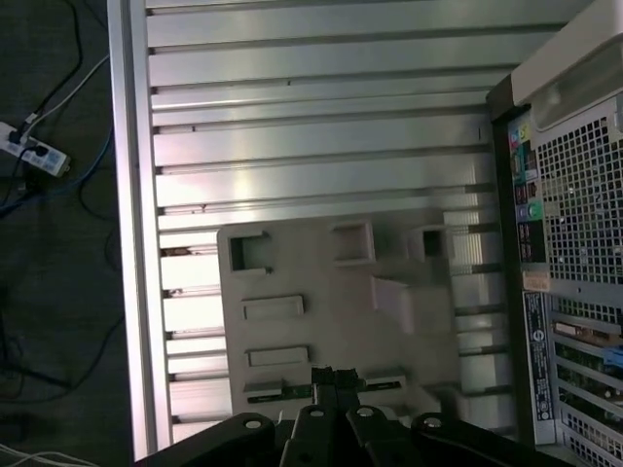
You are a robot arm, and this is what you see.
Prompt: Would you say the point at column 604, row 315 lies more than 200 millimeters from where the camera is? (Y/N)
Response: Y

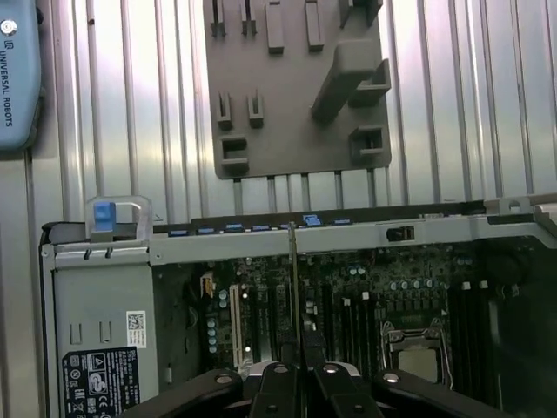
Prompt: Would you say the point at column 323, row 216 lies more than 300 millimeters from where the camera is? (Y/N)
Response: Y

